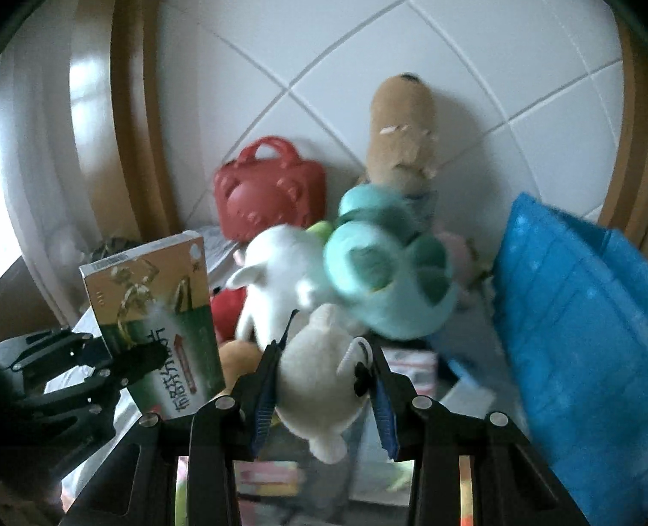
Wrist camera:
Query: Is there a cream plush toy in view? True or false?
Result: True.
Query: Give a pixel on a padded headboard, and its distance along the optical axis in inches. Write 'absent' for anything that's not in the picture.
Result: absent
